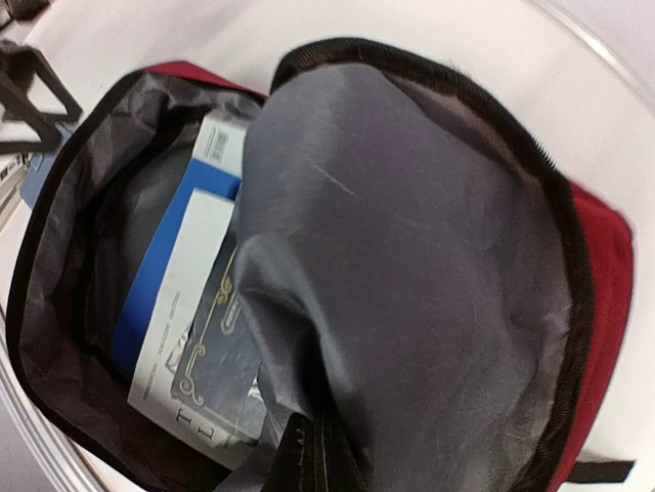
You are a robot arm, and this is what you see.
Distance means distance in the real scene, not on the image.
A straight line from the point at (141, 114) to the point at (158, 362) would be 20 centimeters long.
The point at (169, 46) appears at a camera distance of 32 centimeters.
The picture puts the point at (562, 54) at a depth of 24 centimeters.
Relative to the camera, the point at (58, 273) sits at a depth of 25 centimeters.
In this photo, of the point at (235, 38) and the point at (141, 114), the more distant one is the point at (235, 38).
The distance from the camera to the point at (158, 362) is 23 centimeters.
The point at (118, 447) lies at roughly 22 centimeters from the camera.
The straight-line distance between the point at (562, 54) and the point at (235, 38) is 32 centimeters.
